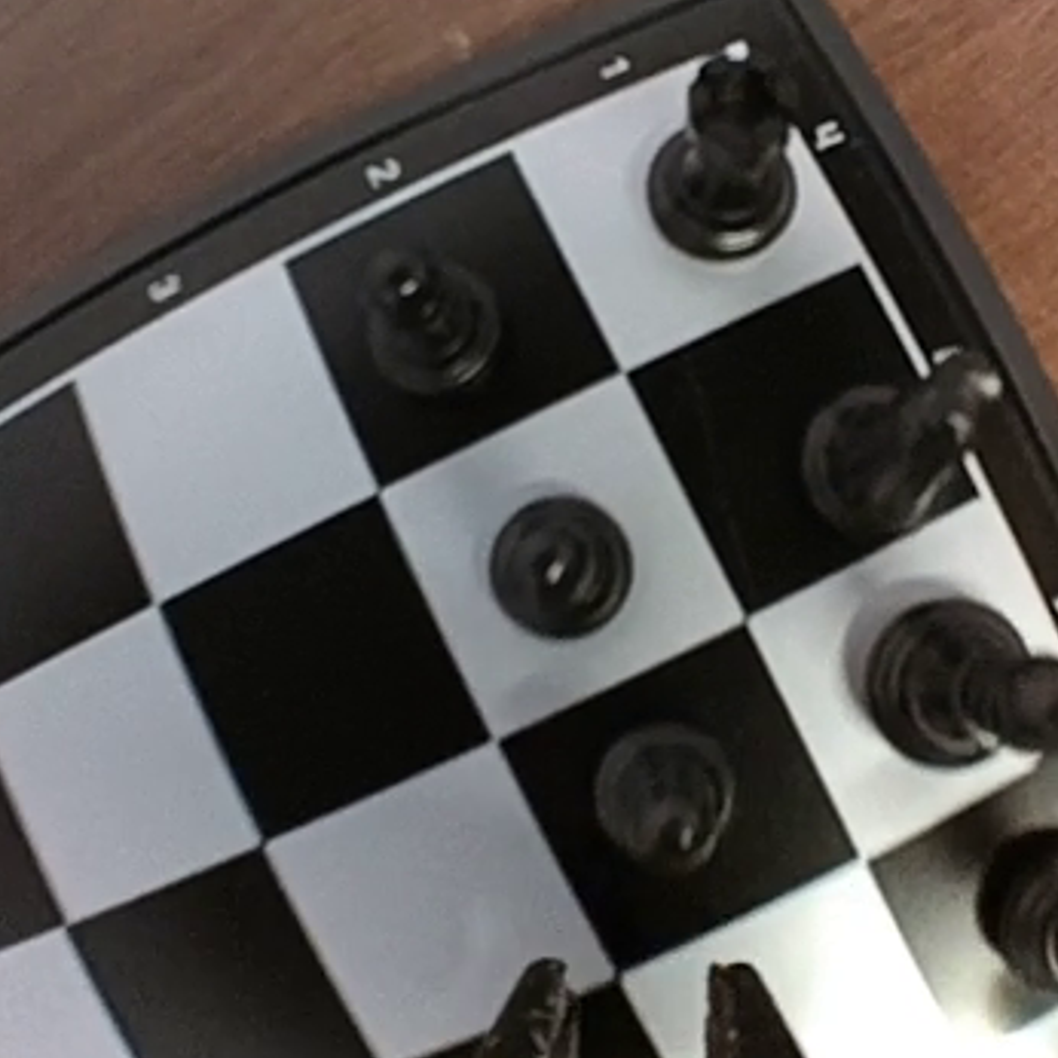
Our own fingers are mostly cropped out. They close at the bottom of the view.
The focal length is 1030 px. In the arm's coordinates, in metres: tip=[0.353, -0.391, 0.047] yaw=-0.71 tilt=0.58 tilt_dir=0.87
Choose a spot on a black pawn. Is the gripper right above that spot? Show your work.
Black pawn: pixel (668, 796)
Going straight down, the gripper lands at: (645, 955)
Gap right in the image ~ 0.003 m
Gap up in the image ~ 0.020 m
Image right, in the arm's axes = (cos(yaw), sin(yaw)) = (cos(-0.71), sin(-0.71)) = (0.758, -0.652)
Image up, in the arm's axes = (-sin(yaw), cos(yaw)) = (0.652, 0.758)
Move = gap right * image right + gap up * image up = 0.003 * (0.758, -0.652) + 0.020 * (0.652, 0.758) = (0.015, 0.013) m
New position = tip + move = (0.353, -0.391) + (0.015, 0.013) = (0.368, -0.378) m
Length of the move = sqrt(0.015**2 + 0.013**2) = 0.01985 m
Lined up (within 0.02 m)? 0.01985 < 0.02, so yes
